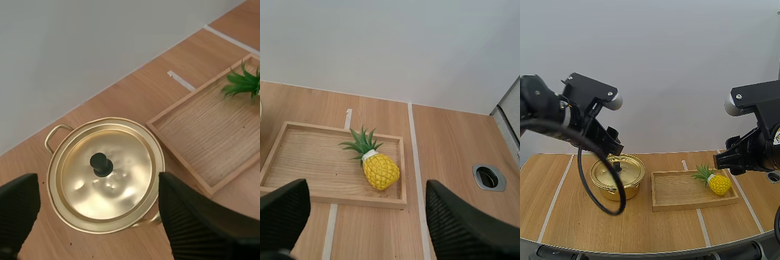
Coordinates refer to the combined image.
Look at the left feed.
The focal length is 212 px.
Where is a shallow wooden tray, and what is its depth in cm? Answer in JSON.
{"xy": [204, 136], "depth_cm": 36.0}
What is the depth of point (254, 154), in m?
0.33
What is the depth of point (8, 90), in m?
0.36
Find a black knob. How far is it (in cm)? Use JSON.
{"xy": [101, 164], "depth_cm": 27.2}
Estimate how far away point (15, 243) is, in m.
0.09
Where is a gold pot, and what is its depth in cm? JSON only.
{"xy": [106, 174], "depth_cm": 28.4}
